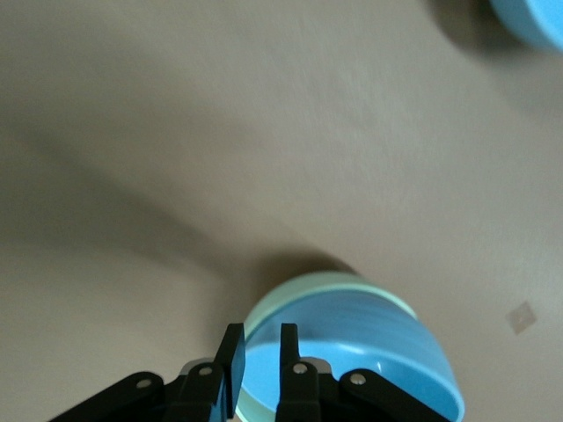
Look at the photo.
* **point (497, 343) distance from viewpoint (cm):** 31.0
* **the blue bowl seen at (369, 344) observed depth (cm):** 16.5
* **nearer item, point (210, 20) vs point (132, 239):** point (210, 20)
